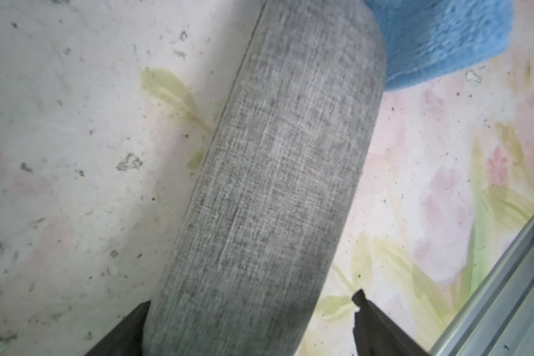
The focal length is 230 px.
(1) To slip past the blue cloth near <445, 30> without contact, should the gripper travel along the right or left part of the frame?
Solution: Left.
(2) In a per-half count of items, which half's total, left or right, does the blue cloth near <445, 30> not add to?
Solution: Left.
